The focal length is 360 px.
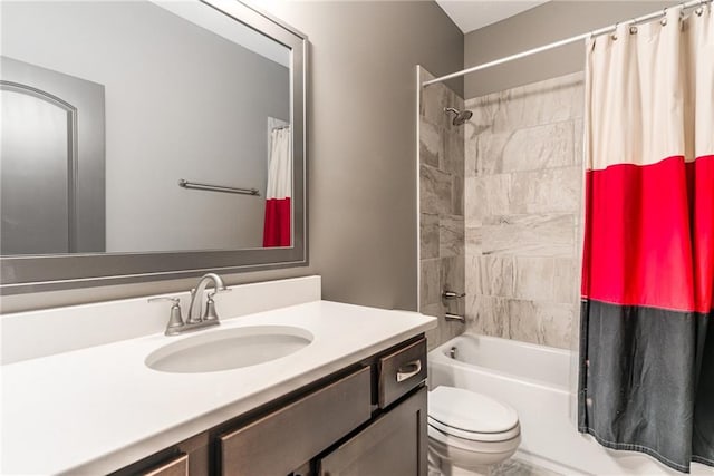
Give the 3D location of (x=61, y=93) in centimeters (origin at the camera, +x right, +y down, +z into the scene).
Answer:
(-67, -33, 82)

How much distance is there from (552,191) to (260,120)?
183 centimetres

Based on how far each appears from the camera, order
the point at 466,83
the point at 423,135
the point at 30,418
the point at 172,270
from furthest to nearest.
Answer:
the point at 466,83 → the point at 423,135 → the point at 172,270 → the point at 30,418

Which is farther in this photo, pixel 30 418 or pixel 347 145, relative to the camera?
pixel 347 145

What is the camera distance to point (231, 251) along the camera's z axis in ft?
3.77

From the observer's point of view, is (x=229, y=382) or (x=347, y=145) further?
(x=347, y=145)

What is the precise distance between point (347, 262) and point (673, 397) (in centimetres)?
131

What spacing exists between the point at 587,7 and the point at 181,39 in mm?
2306

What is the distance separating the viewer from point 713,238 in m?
1.27

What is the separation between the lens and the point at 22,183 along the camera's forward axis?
0.76 m

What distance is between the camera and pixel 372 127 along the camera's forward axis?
1.69m

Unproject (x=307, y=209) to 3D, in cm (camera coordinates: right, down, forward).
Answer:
(-19, -11, 138)

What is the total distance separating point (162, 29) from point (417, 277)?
157 cm

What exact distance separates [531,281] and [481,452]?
4.26ft

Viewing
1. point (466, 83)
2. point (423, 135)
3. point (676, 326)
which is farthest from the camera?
point (466, 83)

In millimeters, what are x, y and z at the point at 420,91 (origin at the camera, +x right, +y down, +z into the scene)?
(351, -814, 1997)

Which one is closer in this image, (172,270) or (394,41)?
(172,270)

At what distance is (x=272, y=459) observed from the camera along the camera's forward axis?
0.61 meters

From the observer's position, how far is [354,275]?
1.59 metres

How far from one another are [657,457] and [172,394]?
1702 mm

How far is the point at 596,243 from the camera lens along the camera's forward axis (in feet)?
4.98

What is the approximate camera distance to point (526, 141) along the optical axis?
231 cm

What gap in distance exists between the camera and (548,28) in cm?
227
